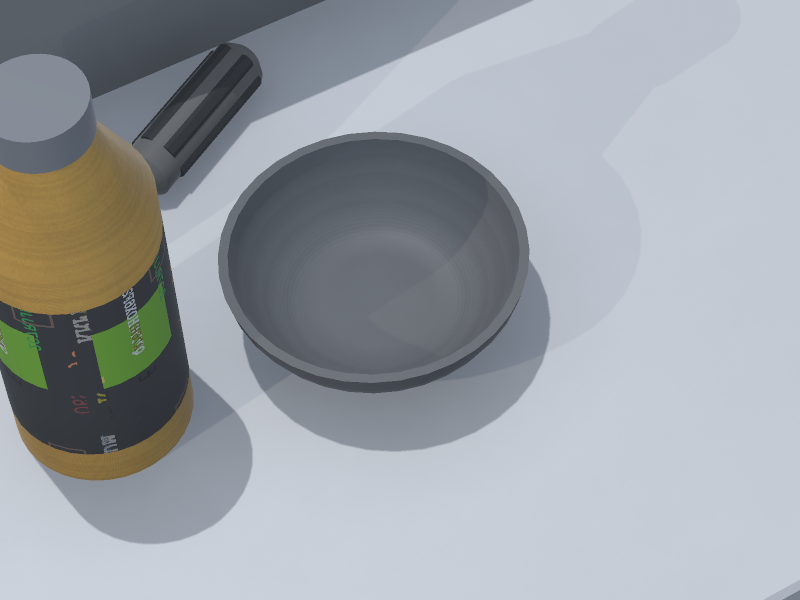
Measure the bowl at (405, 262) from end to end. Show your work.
True span: about 9.4 cm
Opposite edges: (218, 262), (528, 262)
Span in the image = 528 - 218 = 310 px
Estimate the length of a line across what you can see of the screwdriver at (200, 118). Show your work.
True span: about 1.9 cm
Opposite edges: (173, 95), (218, 134)
Span in the image = sqrt((218 - 173)^2 + (134 - 95)^2) = 60 px
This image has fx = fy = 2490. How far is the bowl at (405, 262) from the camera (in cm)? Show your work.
Depth = focal length * true span / span in the image = 2490 * 9.4 / 310 = 75.5 cm
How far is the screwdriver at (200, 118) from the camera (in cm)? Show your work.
Depth = focal length * true span / span in the image = 2490 * 1.9 / 60 = 78.8 cm
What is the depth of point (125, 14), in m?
0.814
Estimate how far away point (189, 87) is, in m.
0.813
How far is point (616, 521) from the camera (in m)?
0.736
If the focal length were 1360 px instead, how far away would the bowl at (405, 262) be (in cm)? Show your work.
Depth = focal length * true span / span in the image = 1360 * 9.4 / 310 = 41.2 cm
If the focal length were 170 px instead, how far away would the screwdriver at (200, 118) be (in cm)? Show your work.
Depth = focal length * true span / span in the image = 170 * 1.9 / 60 = 5.4 cm
